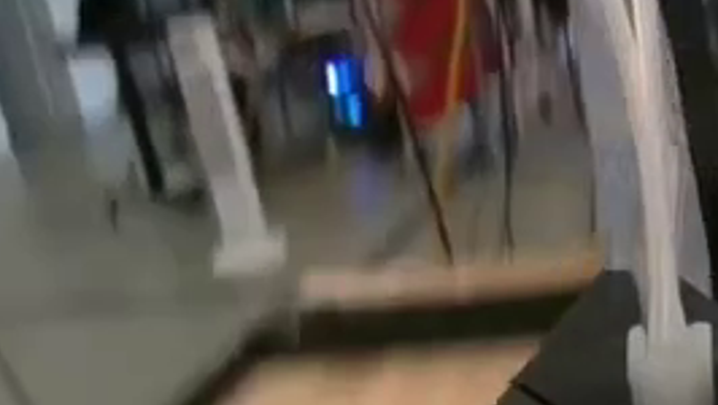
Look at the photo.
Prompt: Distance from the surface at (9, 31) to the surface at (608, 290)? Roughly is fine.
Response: around 495 cm

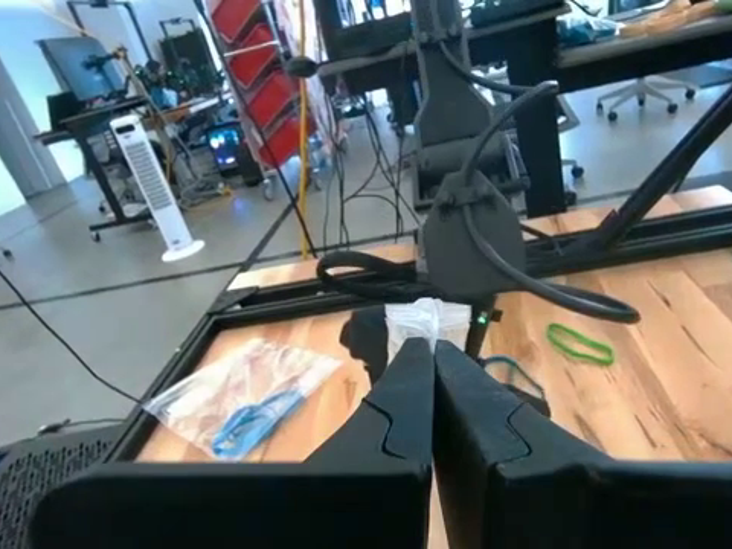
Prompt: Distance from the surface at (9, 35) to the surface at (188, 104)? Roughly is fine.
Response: around 208 cm

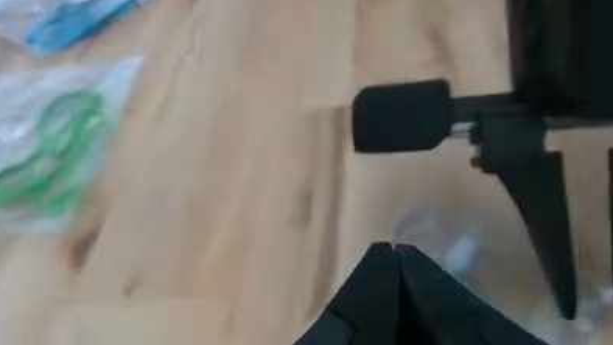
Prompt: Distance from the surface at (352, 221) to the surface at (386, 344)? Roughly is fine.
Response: around 20 cm

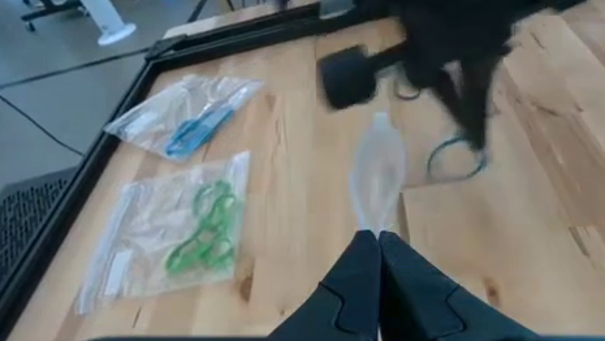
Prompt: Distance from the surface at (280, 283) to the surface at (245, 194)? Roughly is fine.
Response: around 12 cm

